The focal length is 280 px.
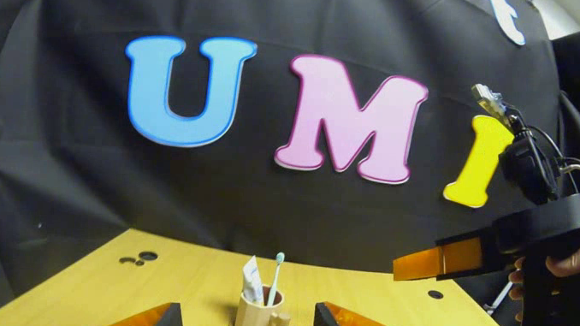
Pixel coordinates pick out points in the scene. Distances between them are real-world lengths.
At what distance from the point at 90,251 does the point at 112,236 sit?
3.90 inches

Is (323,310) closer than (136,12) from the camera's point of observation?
Yes

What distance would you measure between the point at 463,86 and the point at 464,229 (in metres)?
0.487

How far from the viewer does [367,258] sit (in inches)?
29.26

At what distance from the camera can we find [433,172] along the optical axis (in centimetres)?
68.3

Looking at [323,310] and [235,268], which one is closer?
[323,310]

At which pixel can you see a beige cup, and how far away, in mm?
(257, 319), 395 mm

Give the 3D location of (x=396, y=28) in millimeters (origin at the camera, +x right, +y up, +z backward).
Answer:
(294, 408, -612)

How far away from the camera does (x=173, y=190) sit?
689 mm

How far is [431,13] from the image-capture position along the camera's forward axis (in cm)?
59.5

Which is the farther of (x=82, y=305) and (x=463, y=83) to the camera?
(x=463, y=83)

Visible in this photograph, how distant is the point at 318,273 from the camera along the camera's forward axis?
729mm

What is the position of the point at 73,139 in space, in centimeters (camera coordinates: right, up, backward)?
(-60.2, 9.5, -59.2)

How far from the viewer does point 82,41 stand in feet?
1.795

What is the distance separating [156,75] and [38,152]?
0.444 metres

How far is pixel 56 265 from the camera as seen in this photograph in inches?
21.40

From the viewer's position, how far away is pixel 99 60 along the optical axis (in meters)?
0.566

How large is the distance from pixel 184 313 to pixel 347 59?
741 mm
